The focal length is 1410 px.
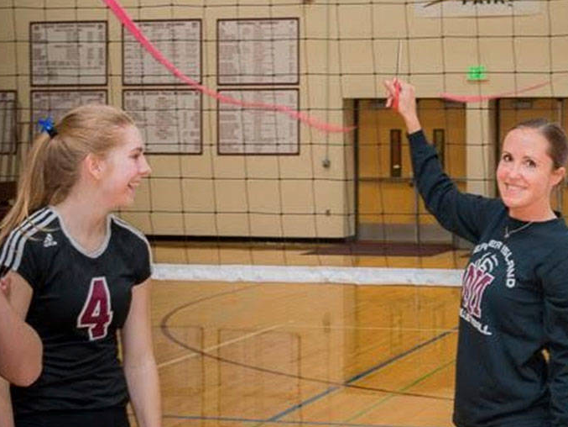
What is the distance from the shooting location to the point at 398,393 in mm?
8318

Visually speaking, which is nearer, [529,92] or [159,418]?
[159,418]

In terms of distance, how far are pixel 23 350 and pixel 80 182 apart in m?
0.60

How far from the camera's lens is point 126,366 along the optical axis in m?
3.22

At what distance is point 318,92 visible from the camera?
17043mm

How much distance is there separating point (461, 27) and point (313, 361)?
25.5 ft

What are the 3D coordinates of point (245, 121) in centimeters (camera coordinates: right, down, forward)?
(-47, -112, 1728)

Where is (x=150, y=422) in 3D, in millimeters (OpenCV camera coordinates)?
(-296, 464, 3186)

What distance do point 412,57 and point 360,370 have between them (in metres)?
8.16

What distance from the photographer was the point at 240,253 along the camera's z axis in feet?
51.9

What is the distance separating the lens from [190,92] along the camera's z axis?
1733 centimetres

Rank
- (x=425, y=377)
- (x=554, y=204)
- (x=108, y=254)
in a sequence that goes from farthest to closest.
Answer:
(x=554, y=204), (x=425, y=377), (x=108, y=254)

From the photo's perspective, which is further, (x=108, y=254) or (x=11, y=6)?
(x=11, y=6)

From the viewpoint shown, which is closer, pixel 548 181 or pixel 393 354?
pixel 548 181

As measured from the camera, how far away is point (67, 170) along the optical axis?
10.1ft

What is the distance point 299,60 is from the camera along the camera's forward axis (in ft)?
55.7

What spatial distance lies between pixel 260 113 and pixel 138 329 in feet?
46.1

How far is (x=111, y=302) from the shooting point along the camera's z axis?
307cm

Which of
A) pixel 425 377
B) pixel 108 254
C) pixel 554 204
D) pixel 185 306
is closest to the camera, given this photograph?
pixel 108 254

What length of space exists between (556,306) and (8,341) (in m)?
1.27

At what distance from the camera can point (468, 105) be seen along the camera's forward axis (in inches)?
652

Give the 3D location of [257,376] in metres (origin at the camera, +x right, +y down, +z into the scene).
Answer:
(-0.16, 1.03, 8.94)

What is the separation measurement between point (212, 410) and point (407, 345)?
2685mm
